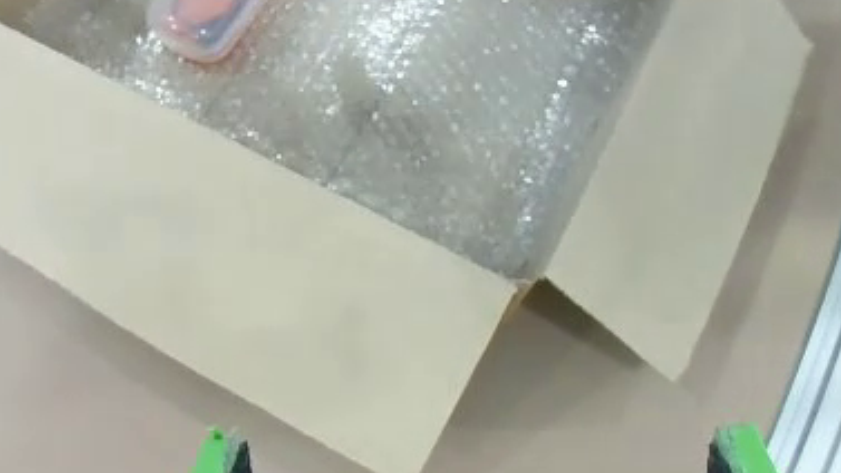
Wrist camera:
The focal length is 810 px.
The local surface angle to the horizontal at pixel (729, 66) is 36 degrees.
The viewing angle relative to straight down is 15 degrees.
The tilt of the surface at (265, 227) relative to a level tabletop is 34 degrees.
